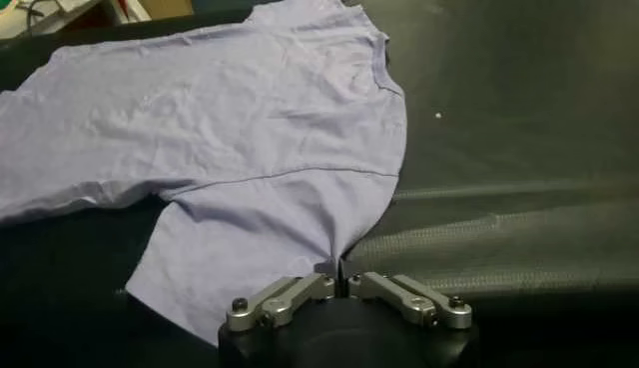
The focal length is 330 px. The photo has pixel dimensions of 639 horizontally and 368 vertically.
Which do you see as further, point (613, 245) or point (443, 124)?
point (443, 124)

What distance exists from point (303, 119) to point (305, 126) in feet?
0.04

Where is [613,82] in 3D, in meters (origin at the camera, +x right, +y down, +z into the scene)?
(0.292, -0.107, 0.325)

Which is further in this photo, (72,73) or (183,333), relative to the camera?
(72,73)

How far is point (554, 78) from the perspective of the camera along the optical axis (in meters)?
0.34

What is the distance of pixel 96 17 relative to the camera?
3.861ft

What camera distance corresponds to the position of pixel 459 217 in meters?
0.24

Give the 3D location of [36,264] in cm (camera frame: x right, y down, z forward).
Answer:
(-23.8, 6.3, 27.1)

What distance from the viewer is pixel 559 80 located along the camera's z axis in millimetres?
339

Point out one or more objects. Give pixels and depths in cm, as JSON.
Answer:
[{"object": "T-shirt", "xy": [250, 130], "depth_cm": 34.2}]

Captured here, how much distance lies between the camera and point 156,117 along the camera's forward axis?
384 mm

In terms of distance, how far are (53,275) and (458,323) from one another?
30.1cm

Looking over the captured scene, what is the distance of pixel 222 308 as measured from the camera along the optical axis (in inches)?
9.77

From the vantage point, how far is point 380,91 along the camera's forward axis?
14.38 inches

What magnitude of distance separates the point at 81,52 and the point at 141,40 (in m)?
0.11

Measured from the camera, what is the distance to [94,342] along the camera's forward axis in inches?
9.15

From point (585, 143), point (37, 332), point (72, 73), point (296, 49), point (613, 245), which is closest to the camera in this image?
point (613, 245)

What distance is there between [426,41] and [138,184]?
38.1cm
